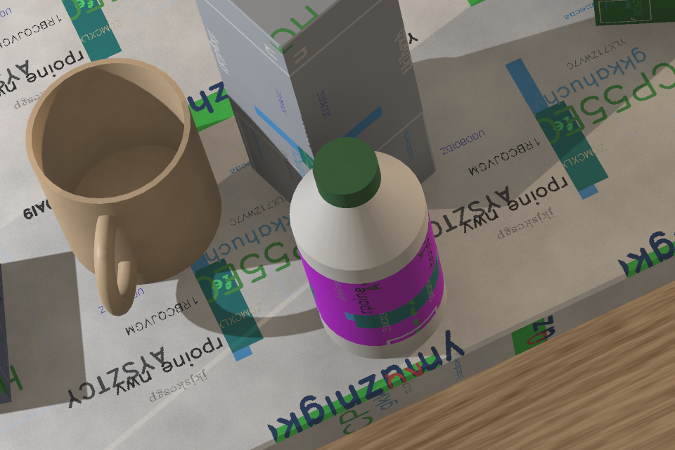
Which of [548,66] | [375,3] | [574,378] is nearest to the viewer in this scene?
[375,3]

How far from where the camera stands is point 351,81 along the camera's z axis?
132.4cm

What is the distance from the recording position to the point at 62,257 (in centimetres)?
145.3

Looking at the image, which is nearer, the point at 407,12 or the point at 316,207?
the point at 316,207

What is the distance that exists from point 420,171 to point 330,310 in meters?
0.104

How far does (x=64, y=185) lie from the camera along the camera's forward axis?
1449 mm

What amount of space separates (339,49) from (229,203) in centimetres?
18.0

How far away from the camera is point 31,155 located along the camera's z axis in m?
1.382

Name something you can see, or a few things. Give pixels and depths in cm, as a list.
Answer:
- mug (117, 154): 147.2 cm

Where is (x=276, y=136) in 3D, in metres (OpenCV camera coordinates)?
(-0.029, -0.043, 1.376)

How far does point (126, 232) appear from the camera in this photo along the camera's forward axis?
4.559ft

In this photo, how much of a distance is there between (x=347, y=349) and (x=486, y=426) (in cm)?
97.2

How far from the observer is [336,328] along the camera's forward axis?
1.385 metres

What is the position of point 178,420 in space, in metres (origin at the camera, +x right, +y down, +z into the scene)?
(-0.078, 0.096, 1.400)

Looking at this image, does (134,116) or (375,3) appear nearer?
(375,3)

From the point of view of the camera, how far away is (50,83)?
1504 millimetres

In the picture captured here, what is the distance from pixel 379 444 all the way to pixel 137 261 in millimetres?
974

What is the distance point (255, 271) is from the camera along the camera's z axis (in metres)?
1.433
